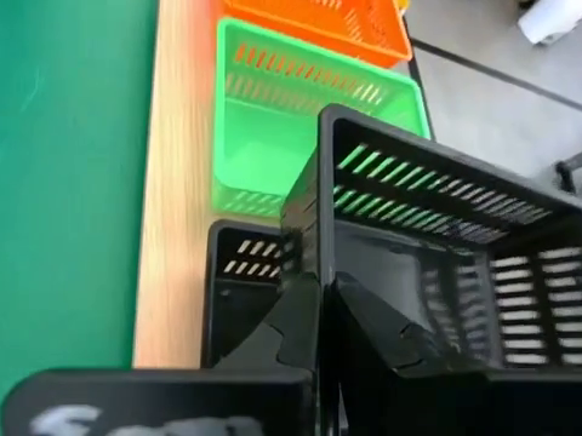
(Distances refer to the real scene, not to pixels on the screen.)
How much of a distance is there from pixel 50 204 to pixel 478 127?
2.052m

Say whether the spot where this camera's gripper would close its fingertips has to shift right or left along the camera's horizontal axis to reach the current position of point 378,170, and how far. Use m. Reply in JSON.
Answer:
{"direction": "right", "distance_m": 0.026}

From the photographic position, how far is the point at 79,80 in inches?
11.05

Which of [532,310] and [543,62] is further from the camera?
[543,62]

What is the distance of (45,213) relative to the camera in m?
0.238

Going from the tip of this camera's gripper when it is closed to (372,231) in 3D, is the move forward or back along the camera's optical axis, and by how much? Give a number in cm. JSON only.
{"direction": "forward", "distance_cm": 7.8}

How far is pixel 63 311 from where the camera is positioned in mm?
224

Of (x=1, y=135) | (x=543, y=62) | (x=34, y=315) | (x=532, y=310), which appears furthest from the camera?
(x=543, y=62)

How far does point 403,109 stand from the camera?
286 millimetres

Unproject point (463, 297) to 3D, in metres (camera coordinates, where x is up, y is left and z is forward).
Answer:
(-0.040, -0.087, 0.199)

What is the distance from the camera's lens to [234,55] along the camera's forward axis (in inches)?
9.46

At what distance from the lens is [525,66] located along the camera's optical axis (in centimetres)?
243.9

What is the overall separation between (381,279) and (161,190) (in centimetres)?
13.5

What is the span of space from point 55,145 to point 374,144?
220 mm

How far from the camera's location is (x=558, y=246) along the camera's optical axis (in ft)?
0.617

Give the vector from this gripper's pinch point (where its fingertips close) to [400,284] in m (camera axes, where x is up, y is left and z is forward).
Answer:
(-0.011, -0.043, 0.074)

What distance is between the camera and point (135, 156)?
0.915 ft

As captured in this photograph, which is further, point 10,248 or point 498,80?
point 498,80

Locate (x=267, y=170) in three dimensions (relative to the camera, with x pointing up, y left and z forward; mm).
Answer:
(33, 16, 270)

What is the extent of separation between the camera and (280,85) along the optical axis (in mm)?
267

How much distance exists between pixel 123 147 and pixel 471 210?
0.751 ft

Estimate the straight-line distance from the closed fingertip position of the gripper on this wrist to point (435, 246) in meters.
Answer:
0.115

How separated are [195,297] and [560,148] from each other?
8.504 ft

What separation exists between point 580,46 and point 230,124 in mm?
3636

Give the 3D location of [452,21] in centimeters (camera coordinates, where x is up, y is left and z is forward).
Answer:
(112.5, -92.3, 225.7)

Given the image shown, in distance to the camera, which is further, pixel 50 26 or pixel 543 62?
pixel 543 62

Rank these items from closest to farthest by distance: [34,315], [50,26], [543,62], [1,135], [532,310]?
[532,310] → [34,315] → [1,135] → [50,26] → [543,62]
